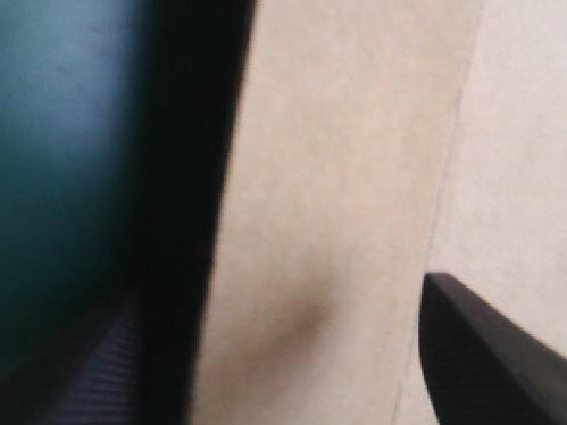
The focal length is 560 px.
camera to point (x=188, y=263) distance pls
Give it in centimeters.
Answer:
about 14.4cm
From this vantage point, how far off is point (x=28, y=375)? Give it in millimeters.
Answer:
about 84mm
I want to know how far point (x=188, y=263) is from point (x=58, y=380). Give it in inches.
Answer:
about 2.5in
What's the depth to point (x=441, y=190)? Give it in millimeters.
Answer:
about 191mm
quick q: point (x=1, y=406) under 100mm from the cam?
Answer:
yes
